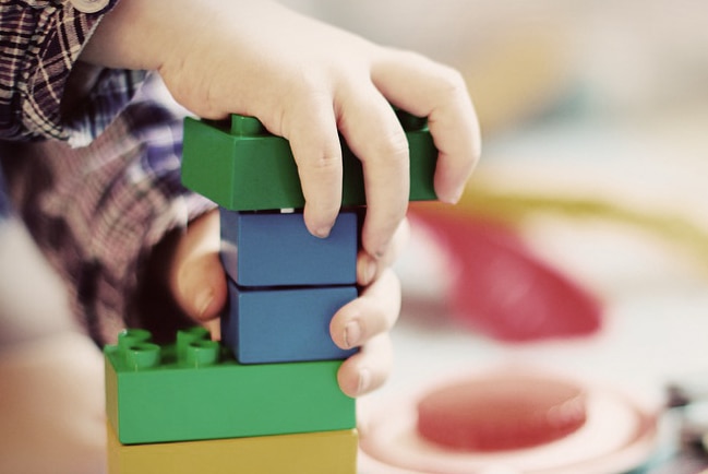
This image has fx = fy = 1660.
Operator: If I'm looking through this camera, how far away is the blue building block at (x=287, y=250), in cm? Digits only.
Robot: 40.1
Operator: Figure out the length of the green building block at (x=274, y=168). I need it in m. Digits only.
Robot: 0.060
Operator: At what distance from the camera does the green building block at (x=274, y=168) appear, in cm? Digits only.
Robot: 39.3
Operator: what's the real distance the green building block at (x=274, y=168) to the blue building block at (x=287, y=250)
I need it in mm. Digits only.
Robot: 21
